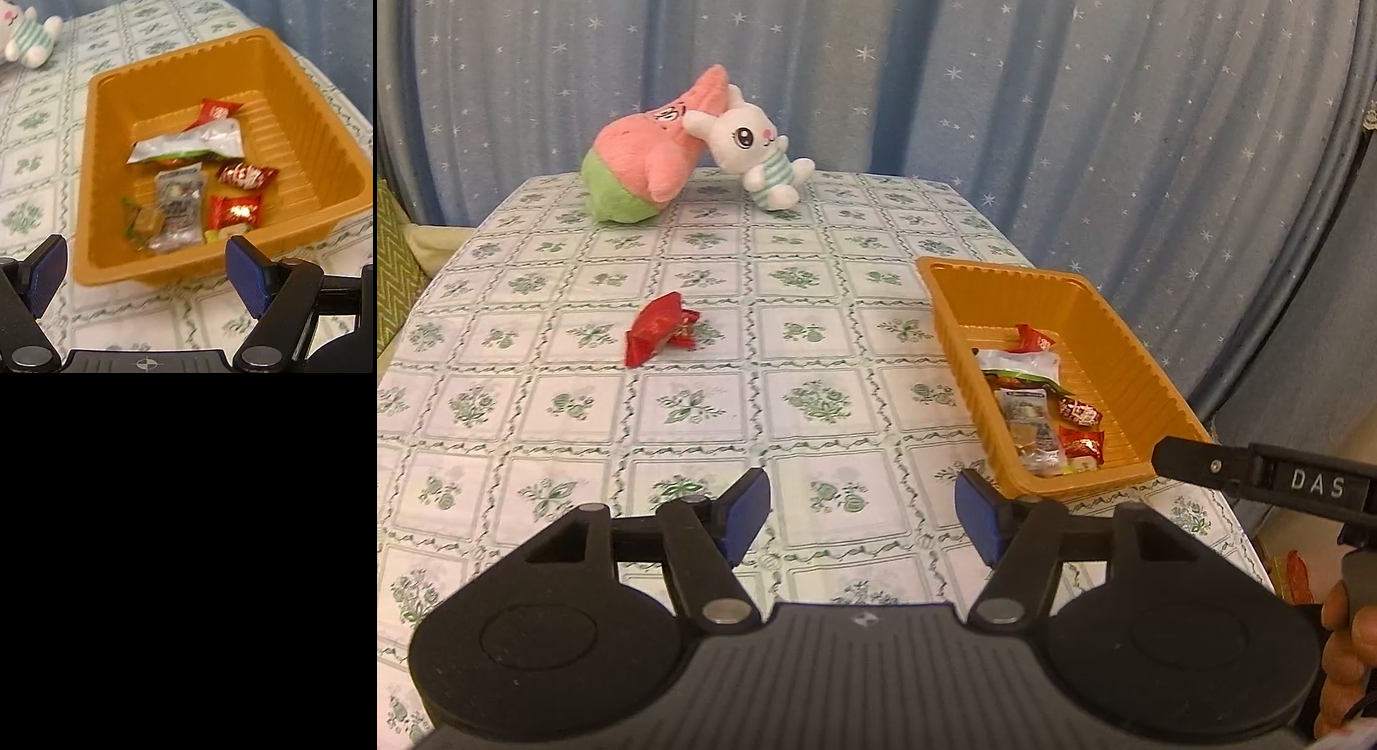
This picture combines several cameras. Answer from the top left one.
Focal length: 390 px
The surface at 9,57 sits 59 cm from the camera.
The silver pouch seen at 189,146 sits 37 cm from the camera.
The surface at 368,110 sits 100 cm from the camera.
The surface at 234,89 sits 44 cm from the camera.
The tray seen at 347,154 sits 27 cm from the camera.
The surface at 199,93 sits 44 cm from the camera.
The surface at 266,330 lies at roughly 7 cm from the camera.
